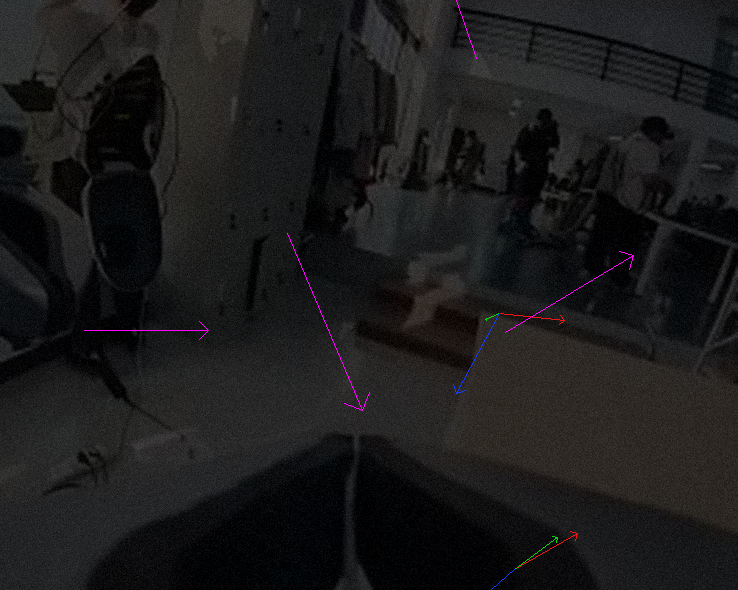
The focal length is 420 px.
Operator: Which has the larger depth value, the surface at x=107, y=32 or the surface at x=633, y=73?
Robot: the surface at x=633, y=73
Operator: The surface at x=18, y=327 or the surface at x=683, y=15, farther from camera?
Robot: the surface at x=683, y=15
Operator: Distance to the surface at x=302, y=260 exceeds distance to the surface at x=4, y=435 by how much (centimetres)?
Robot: 184.5 cm
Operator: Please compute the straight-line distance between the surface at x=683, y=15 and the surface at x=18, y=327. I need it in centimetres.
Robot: 624.2 cm
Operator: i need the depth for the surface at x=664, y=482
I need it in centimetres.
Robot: 59.3 cm
